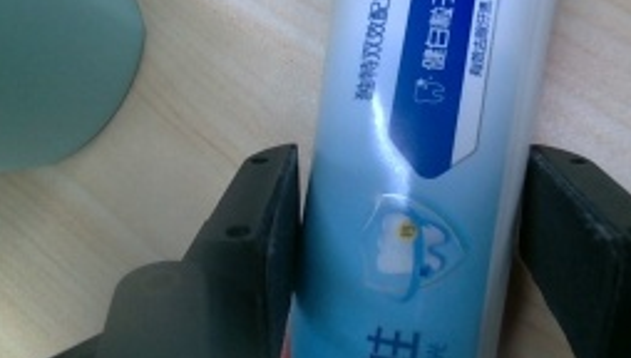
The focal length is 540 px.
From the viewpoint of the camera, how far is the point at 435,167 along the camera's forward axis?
0.075 m

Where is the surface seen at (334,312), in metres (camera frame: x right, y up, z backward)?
(0.003, -0.019, -0.078)

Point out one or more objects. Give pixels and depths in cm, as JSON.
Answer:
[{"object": "tube", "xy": [435, 105], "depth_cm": 7.9}]

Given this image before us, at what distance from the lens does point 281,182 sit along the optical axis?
0.271ft

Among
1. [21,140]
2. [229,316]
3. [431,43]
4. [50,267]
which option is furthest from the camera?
[50,267]

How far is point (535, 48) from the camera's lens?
8.1 cm

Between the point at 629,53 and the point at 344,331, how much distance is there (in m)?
0.080

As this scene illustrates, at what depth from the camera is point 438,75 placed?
0.287ft

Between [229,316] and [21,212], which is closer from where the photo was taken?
[229,316]

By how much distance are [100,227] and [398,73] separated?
9.4 centimetres

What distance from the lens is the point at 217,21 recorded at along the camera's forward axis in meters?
0.134

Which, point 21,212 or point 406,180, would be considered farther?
point 21,212

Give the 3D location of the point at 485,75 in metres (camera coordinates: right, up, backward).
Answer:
(0.029, 0.017, -0.087)

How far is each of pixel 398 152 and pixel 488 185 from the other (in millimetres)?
14

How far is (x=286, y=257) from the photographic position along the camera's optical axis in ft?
0.264

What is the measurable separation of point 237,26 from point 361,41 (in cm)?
5.9

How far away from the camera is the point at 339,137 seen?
0.080 meters

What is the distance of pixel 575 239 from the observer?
2.81 inches
